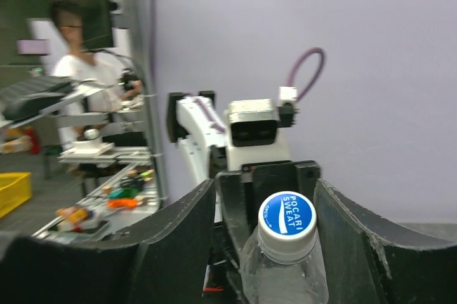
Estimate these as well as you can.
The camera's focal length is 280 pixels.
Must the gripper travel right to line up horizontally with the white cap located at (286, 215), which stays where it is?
Yep.
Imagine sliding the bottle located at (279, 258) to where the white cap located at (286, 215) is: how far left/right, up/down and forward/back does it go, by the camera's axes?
Right 0.003 m; up 0.022 m; back 0.001 m.
